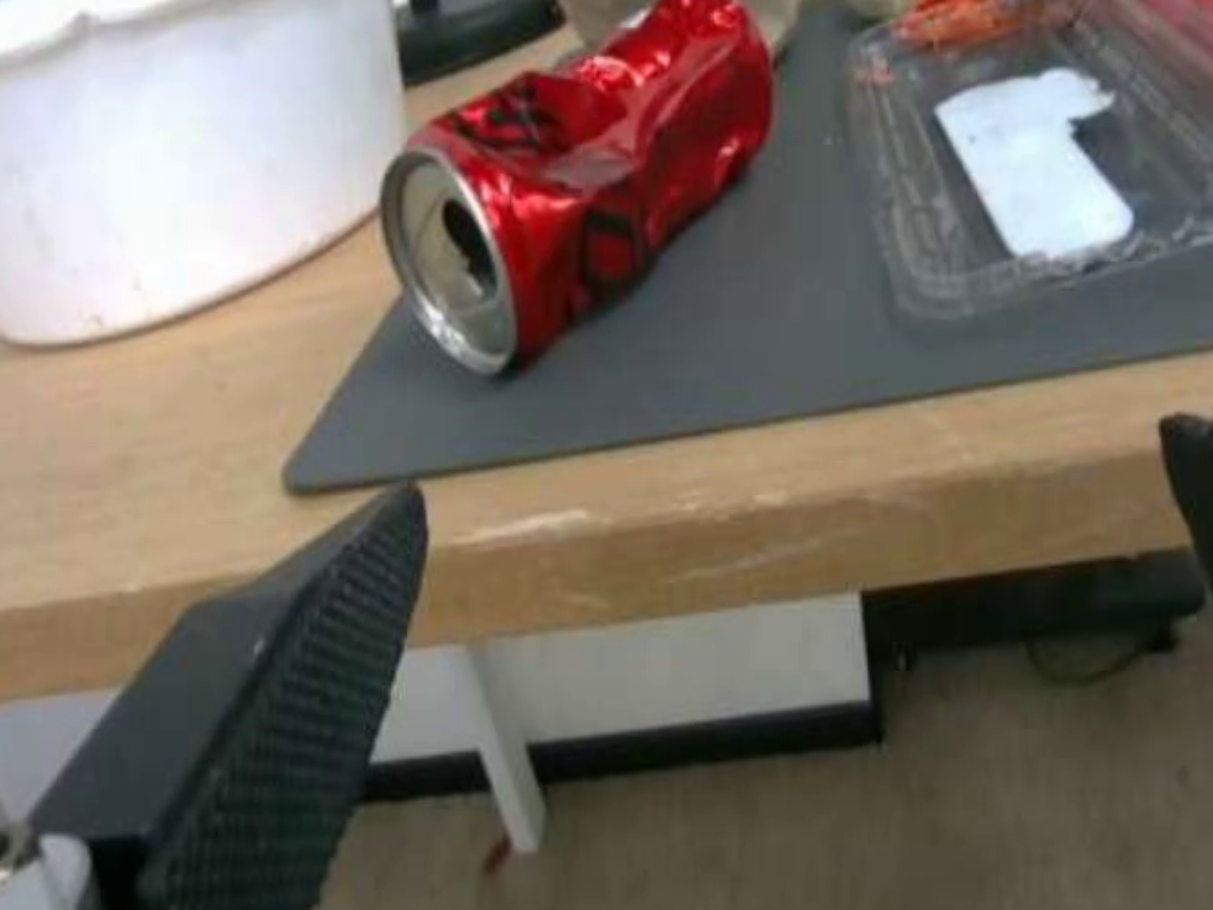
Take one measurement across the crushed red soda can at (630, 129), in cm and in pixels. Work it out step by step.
Physical span ≈ 13.9 cm
Opposite edges: (410, 295), (762, 31)
Span in pixels = sqrt((762 - 410)^2 + (295 - 31)^2) = 440 px
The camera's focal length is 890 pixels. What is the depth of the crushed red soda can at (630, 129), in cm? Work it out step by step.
Distance = focal length * physical span / span in pixels = 890 * 13.9 / 440 = 28.1 cm
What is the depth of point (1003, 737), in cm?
109.4
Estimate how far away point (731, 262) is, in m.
0.296
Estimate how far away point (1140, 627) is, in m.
1.165
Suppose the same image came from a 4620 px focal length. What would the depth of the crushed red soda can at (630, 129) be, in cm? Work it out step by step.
Distance = focal length * physical span / span in pixels = 4620 * 13.9 / 440 = 145.9 cm
